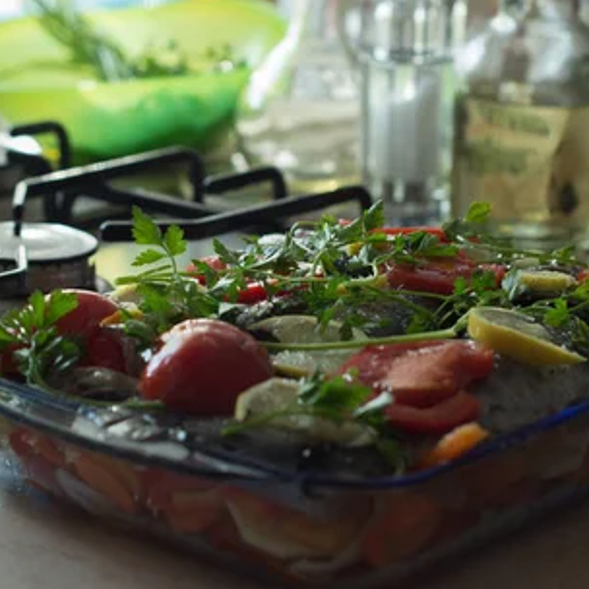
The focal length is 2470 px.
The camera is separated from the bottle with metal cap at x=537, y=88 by 1.46 m.
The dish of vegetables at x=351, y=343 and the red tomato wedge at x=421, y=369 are 0.04 m apart.
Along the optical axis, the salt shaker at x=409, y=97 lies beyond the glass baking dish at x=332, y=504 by 0.57 m.
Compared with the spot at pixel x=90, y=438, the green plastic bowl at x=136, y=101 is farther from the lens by 0.62 m.
